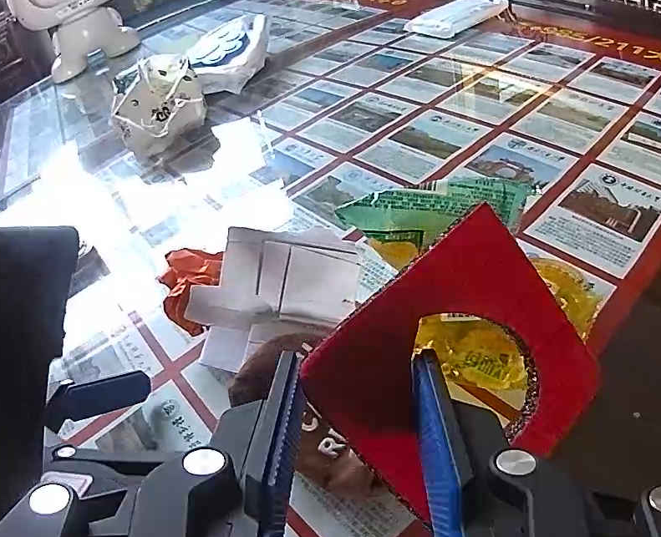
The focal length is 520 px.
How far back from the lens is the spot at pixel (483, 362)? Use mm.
The camera is 238 mm from the spot at pixel (483, 362).
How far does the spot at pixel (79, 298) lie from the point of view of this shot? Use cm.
Approximately 36.3 cm.
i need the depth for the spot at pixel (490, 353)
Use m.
It's about 0.237 m away.
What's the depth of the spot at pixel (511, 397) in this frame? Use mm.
It's about 229 mm away.
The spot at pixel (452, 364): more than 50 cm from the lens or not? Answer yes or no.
no
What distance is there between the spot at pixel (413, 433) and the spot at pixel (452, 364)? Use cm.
About 13.4 cm, straight-line.
